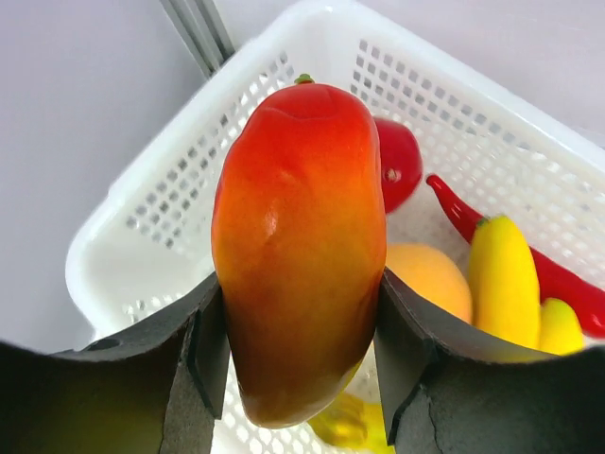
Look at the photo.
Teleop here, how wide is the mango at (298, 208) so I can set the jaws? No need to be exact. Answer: 55 mm
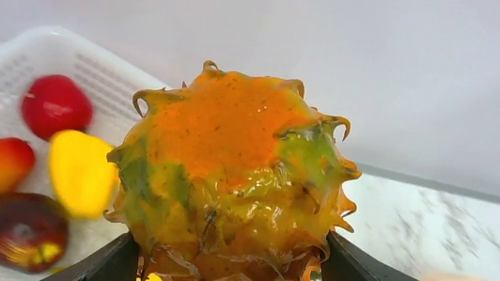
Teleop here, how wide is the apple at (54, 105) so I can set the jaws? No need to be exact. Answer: 71 mm
